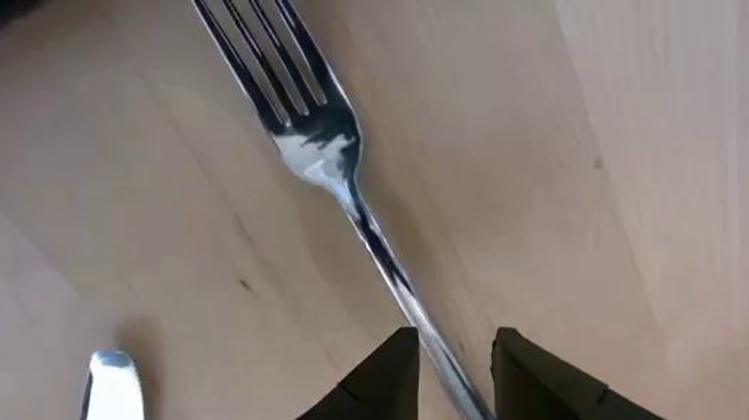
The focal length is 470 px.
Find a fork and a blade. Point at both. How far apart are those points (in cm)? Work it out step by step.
Fork: pixel (303, 108), depth ≈ 11.3 cm
Blade: pixel (112, 401), depth ≈ 13.5 cm
Difference in the image plane ≈ 9.7 cm
Depth difference = 13.5 - 11.3 = 2.2 cm
Total distance = √(difference in the image plane² + depth difference²) = √(9.7² + 2.2²) = 9.9 cm
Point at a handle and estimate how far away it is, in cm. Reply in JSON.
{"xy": [471, 407], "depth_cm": 15.3}
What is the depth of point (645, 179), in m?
0.13
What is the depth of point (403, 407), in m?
0.07
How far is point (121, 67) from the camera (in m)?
0.11
